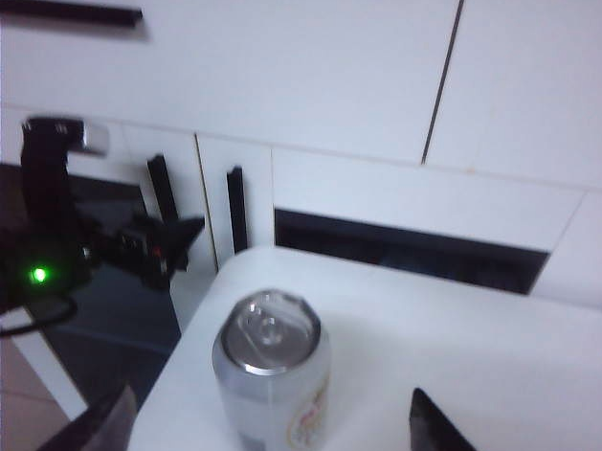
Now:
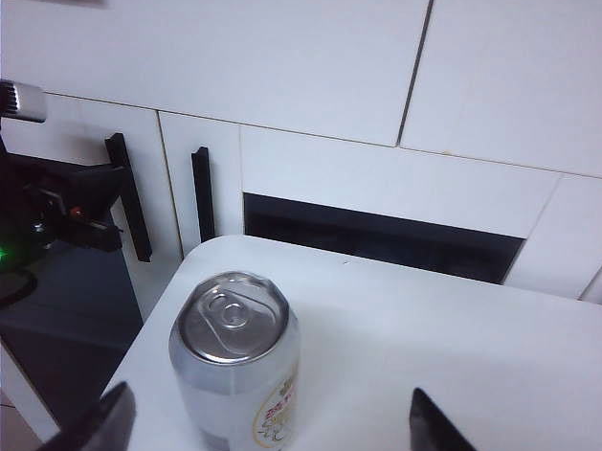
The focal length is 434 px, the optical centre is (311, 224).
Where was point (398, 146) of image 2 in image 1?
[422, 164]
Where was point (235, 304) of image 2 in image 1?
[271, 321]
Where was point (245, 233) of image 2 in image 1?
[276, 243]
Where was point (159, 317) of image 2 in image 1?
[199, 327]
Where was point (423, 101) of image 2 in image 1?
[446, 123]
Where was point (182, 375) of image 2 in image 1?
[225, 385]
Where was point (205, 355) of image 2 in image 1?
[245, 367]
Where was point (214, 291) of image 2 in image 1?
[253, 308]
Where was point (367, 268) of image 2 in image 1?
[394, 280]
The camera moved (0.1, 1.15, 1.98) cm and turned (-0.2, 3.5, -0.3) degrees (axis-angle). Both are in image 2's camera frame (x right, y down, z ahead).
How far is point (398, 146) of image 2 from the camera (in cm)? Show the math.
In image 1: (422, 164)
Lens distortion: small
Corrected for the turn = (422, 164) rotated by (0.2, -3.5, 0.3) degrees = (395, 164)
Shift in y = 164 - 146 = 18 px
Pixels from centre = 164 - 224 = -60 px
Depth = (focal length · move down - pixels from centre · move ahead) / shift = (434 · 1.15 - (-60) · 1.98) / 18 = (499.1 - (-118.8)) / 18 = 617.9 / 18 = 34.3 cm
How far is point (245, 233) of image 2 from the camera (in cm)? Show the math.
In image 1: (276, 243)
Lens distortion: small
Corrected for the turn = (276, 243) rotated by (0.2, -3.5, 0.3) degrees = (249, 241)
Shift in y = 241 - 233 = 8 px, too small to triangulate
Depth ≈ 43.8 cm
